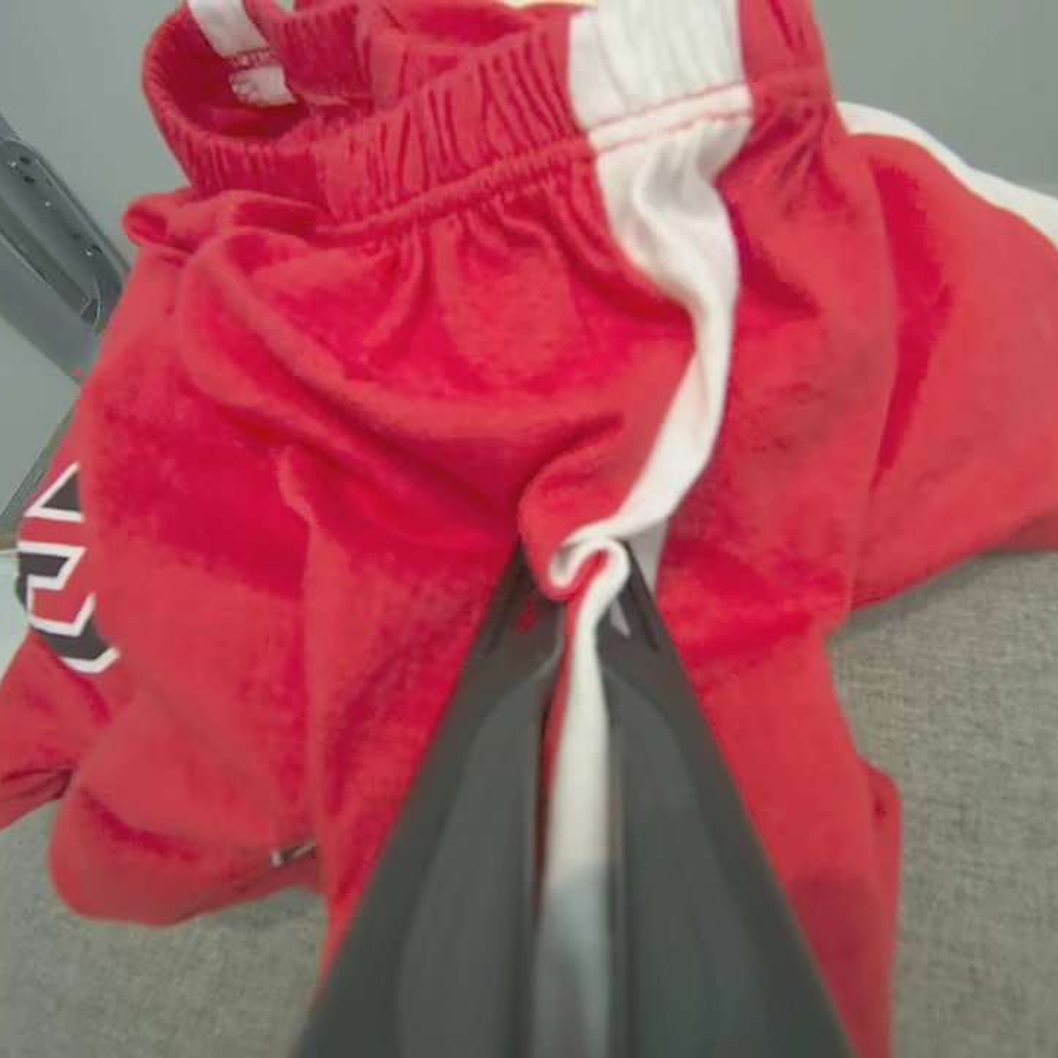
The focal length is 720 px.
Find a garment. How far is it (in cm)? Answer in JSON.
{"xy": [581, 296], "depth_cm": 9.8}
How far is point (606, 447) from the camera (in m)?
0.091
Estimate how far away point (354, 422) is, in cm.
9.8
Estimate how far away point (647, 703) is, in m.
0.073
